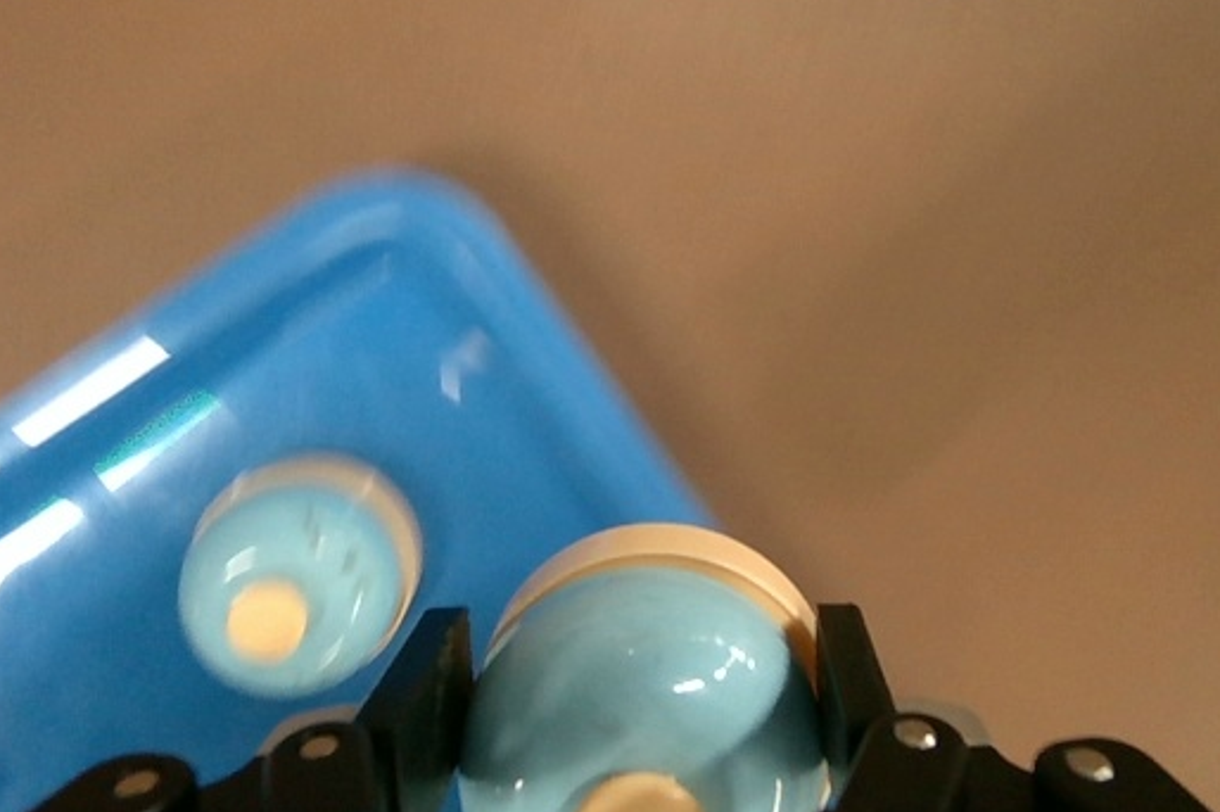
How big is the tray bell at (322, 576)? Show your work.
Physical size: about 6.1 cm
Opposite edges: (181, 576), (418, 576)
Size in pixels = 418 - 181 = 237 px
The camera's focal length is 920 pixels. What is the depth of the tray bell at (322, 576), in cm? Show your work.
Distance = focal length * physical size / size in pixels = 920 * 6.1 / 237 = 23.7 cm
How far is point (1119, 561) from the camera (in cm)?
31.5
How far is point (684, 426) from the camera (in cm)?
29.0
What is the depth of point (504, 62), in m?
0.27
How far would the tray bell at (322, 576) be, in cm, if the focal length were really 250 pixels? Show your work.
Distance = focal length * physical size / size in pixels = 250 * 6.1 / 237 = 6.4 cm
